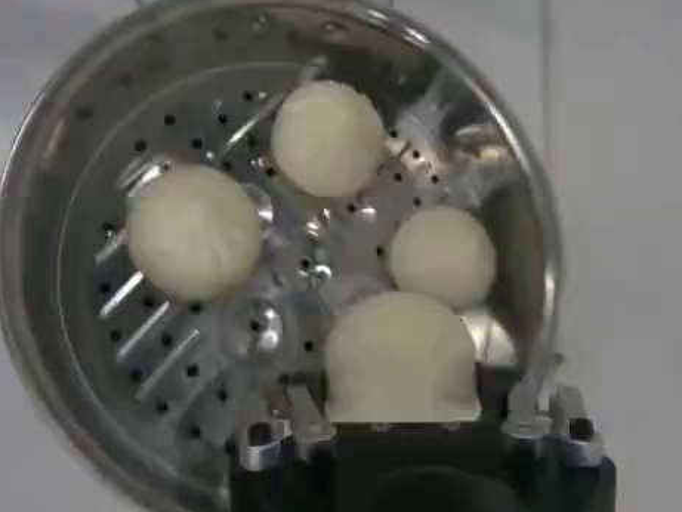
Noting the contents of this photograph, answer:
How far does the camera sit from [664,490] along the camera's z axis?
494 millimetres

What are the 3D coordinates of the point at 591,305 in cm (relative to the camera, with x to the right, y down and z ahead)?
(28.6, 5.6, 52.7)

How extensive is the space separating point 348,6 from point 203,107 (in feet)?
0.37

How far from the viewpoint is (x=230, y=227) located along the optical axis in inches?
10.46

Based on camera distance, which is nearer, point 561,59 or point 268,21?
point 268,21

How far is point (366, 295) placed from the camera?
1.059 ft

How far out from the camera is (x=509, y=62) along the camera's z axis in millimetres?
594

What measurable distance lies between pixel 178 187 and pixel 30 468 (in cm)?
27.6

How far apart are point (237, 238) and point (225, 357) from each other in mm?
76

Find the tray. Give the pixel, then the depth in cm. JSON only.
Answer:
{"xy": [187, 354], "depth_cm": 29.0}

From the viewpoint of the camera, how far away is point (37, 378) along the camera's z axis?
20.6 cm

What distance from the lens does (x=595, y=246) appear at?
534mm

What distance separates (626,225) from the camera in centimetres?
54.4

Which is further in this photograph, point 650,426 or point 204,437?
point 650,426

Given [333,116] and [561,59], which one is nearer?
[333,116]

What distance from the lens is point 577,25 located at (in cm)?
57.2

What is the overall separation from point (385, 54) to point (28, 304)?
0.789 feet

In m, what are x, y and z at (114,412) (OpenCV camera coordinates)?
(-0.123, 0.085, 0.271)
